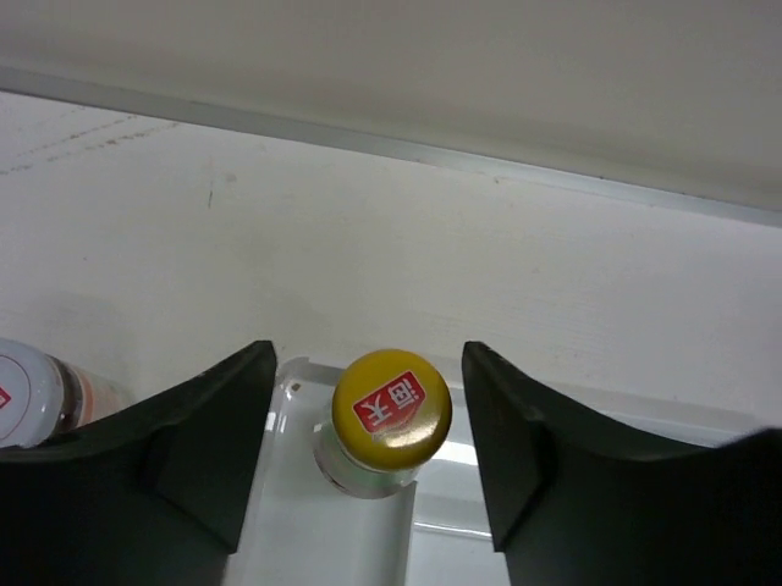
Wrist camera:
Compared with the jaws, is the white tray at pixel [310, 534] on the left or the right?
Left.
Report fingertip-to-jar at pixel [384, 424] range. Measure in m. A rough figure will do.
0.03 m.
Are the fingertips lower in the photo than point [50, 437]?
No.
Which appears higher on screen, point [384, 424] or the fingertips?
The fingertips.
